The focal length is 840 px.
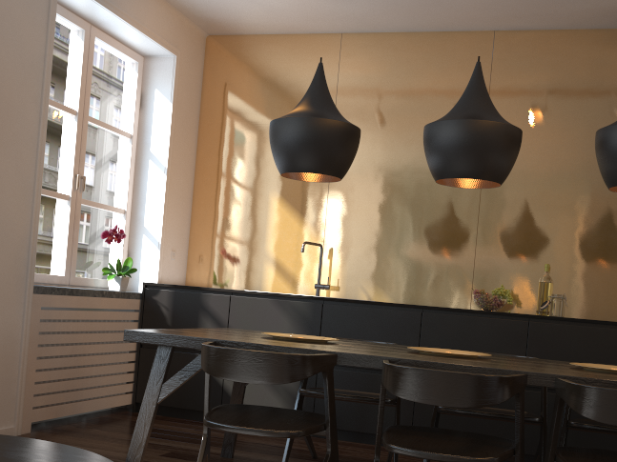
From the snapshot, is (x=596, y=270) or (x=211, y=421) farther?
(x=596, y=270)

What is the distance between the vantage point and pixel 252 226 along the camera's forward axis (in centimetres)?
624

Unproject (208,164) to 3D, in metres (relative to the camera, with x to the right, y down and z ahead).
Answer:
(-0.75, -0.50, 6.40)

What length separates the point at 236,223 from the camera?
6.28 meters

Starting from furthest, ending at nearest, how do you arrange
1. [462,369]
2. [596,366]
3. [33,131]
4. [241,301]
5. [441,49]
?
1. [441,49]
2. [241,301]
3. [33,131]
4. [596,366]
5. [462,369]

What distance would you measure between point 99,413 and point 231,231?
167 centimetres

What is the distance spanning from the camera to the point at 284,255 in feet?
20.2

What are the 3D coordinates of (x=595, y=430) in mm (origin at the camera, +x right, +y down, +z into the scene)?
(1335, 926, 3872)

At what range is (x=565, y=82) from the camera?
5691 mm

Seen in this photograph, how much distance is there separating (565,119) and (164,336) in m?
3.45

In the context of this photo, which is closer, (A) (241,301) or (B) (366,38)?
(A) (241,301)

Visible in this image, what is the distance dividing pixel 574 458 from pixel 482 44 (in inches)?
145

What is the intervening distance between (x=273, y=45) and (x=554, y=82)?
2.02m

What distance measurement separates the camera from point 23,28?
14.5 ft

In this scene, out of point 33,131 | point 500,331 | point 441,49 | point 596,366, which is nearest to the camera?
point 596,366

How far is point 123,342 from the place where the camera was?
556cm

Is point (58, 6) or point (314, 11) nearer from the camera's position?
point (58, 6)

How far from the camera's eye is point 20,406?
14.6 ft

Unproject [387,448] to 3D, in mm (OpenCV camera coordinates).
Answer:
(272, 745, 2842)

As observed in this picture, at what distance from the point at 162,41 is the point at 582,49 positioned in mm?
2786

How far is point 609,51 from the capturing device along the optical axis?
5.63 metres

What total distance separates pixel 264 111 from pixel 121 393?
229cm

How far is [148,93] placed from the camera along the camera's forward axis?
239 inches
